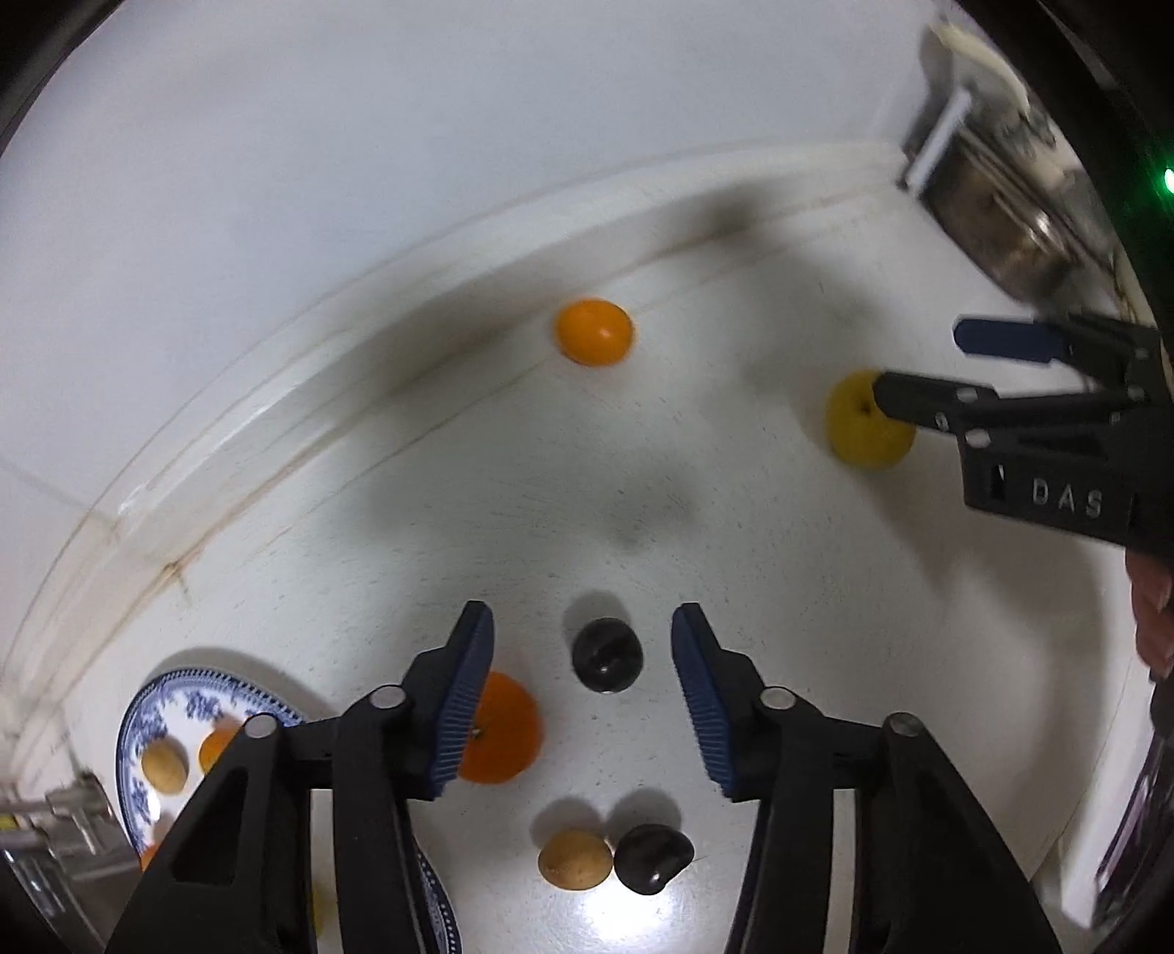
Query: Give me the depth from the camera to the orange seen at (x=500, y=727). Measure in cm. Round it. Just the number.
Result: 13
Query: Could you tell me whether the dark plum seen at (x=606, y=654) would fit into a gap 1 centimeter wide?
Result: No.
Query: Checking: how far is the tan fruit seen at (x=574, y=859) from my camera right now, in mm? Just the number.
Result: 122
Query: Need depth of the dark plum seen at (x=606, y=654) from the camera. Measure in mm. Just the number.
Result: 147
